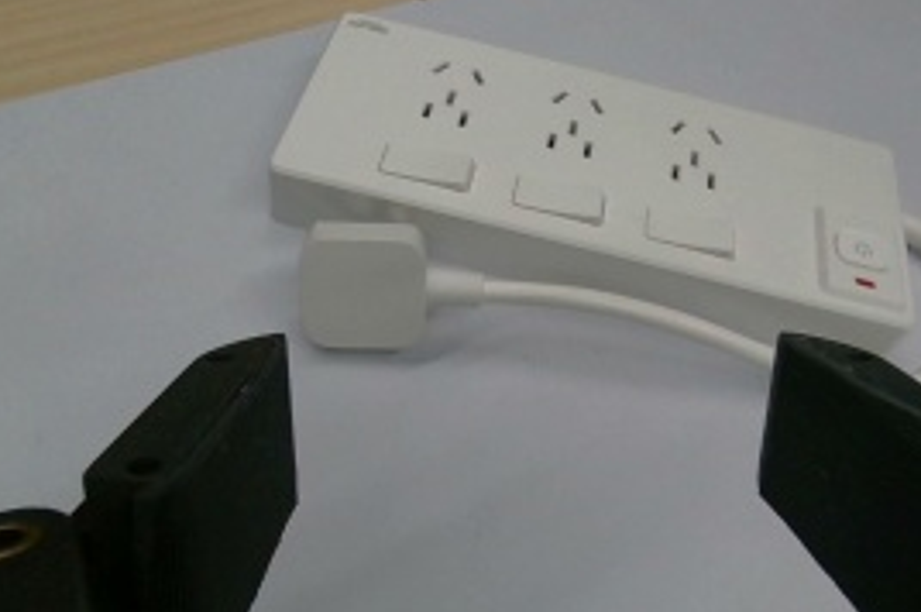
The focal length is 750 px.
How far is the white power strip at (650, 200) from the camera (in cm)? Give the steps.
True size ~ 21.0 cm
Edge pixels: (295, 111), (906, 264)
Size in the image = sqrt((906 - 295)**2 + (264 - 111)**2) = 630 px
Distance = focal length * true size / size in the image = 750 * 21.0 / 630 = 25.0 cm
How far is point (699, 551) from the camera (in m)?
0.22
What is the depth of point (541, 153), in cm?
25.4
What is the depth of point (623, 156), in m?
0.26
